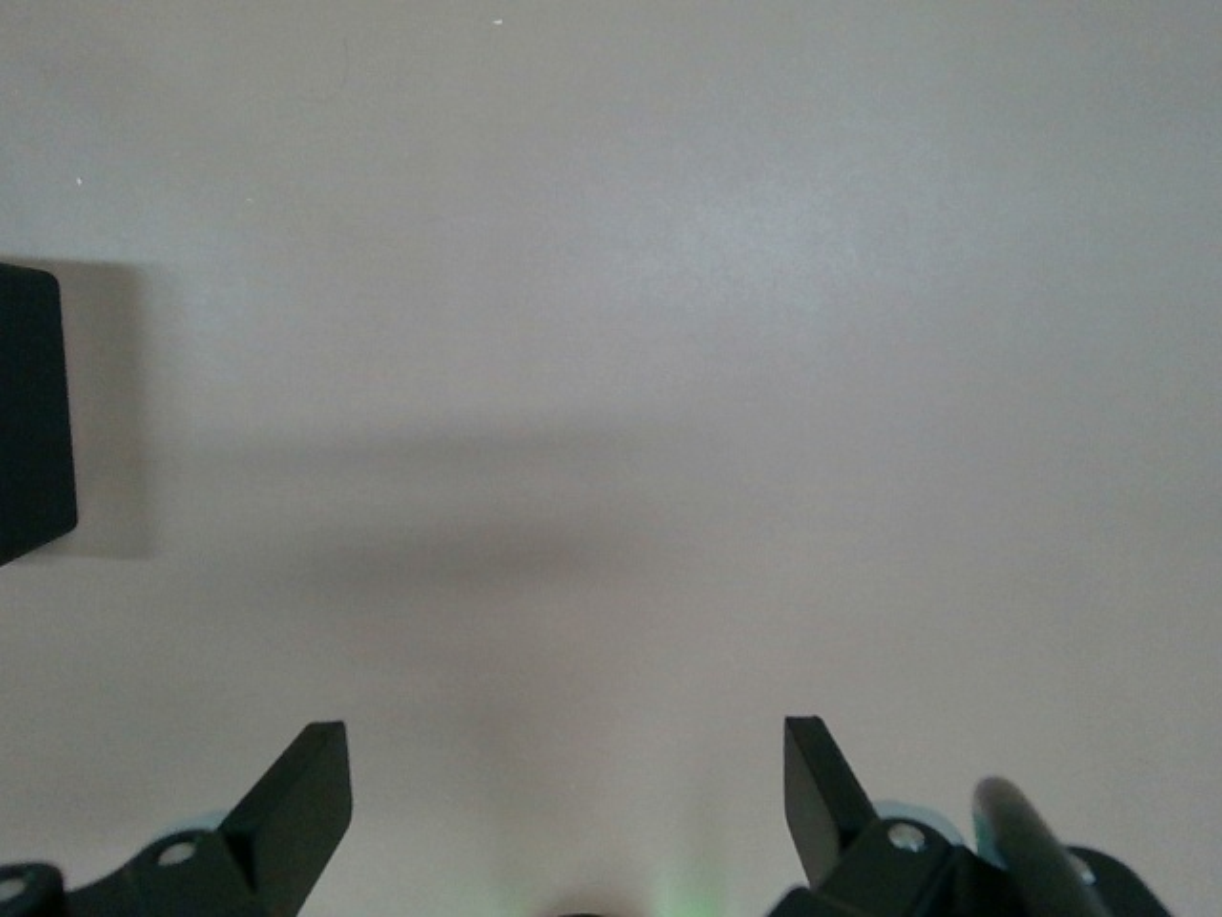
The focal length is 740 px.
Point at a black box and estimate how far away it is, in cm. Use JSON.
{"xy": [35, 430], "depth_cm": 57.4}
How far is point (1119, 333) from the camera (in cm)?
58.5
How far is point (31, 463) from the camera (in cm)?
57.0
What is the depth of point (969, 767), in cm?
65.8
